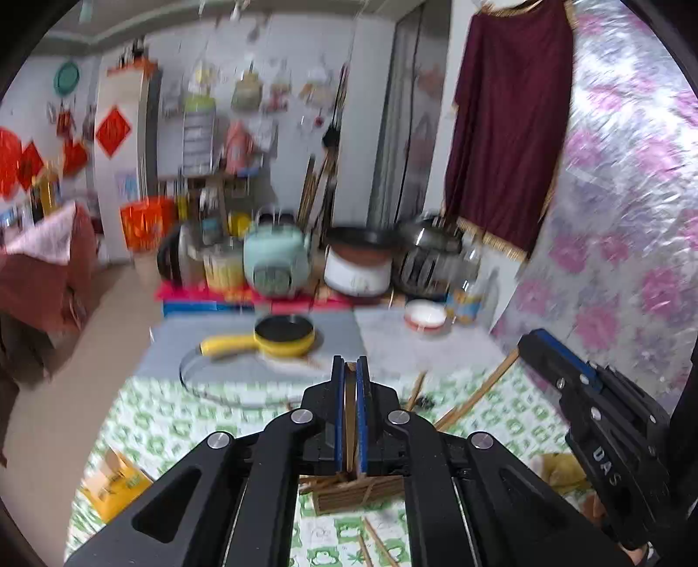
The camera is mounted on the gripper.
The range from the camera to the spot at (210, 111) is 1.34m.
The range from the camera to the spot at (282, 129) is 1.83m.
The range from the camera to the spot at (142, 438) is 0.33m.
